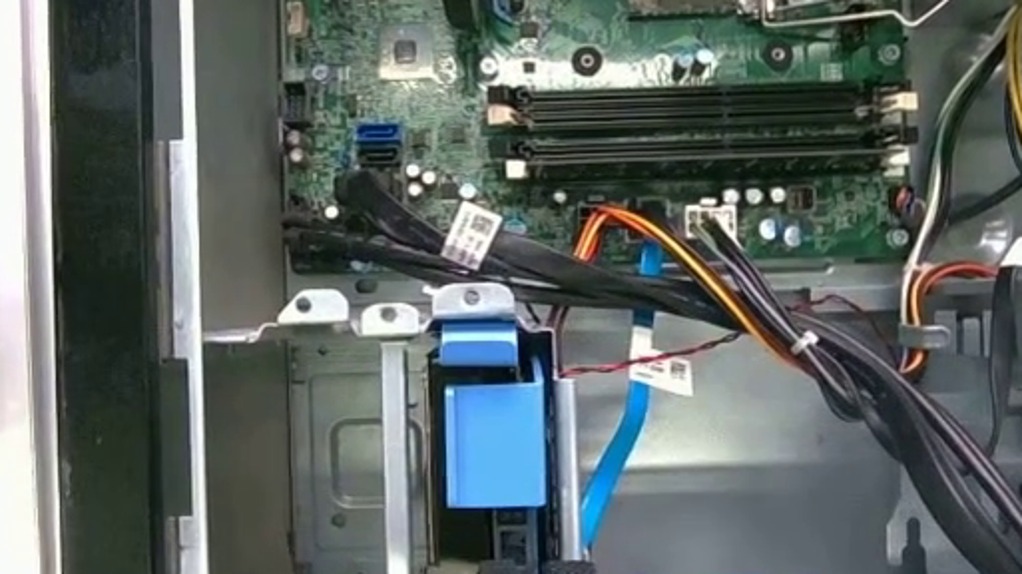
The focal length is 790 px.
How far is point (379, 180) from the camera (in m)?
0.264
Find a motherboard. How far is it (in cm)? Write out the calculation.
Position in the image: (522, 36)
Opposite edges: (283, 33), (903, 33)
Size in pixels = 903 - 283 = 620 px
True size: about 24.5 cm
Distance from the camera = focal length * true size / size in pixels = 790 * 24.5 / 620 = 31.2 cm
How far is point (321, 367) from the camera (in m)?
0.328
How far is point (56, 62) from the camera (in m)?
0.156
